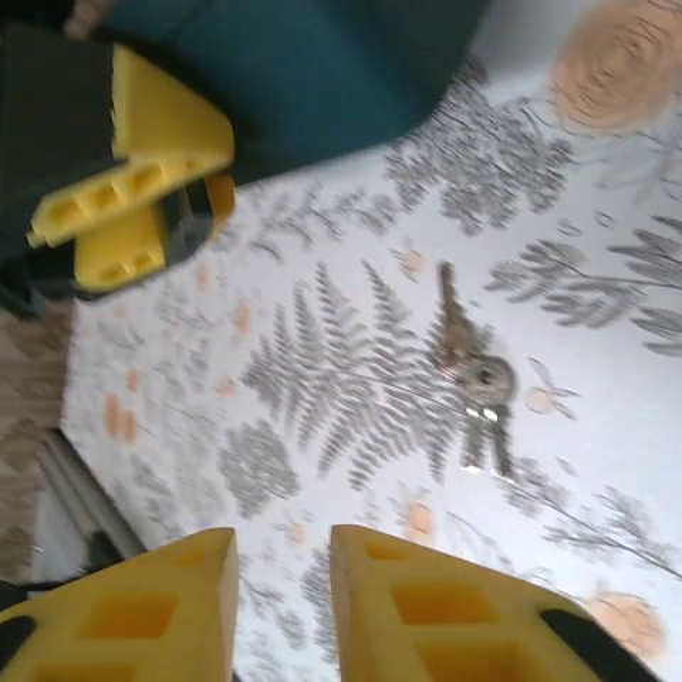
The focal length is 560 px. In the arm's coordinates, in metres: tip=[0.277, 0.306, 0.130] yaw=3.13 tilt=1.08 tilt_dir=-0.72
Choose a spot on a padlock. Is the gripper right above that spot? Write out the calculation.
Padlock: pixel (483, 380)
Where the gripper would land: (607, 496)
Error right in the image ~ -0.036 m
Error up in the image ~ 0.038 m
Image right, in the arm's axes = (cos(yaw), sin(yaw)) = (cos(3.13), sin(3.13)) = (-1.000, 0.012)
Image up, in the arm's axes = (-sin(yaw), cos(yaw)) = (-0.012, -1.000)
Move = error right * image right + error up * image up = -0.036 * (-1.000, 0.012) + 0.038 * (-0.012, -1.000) = (0.036, -0.038) m
New position = tip + move = (0.277, 0.306) + (0.036, -0.038) = (0.313, 0.268) m
Length of the move = sqrt(0.036**2 + (-0.038)**2) = 0.052 m
Lined up (within 0.02 m)? 0.052 >= 0.02, so no
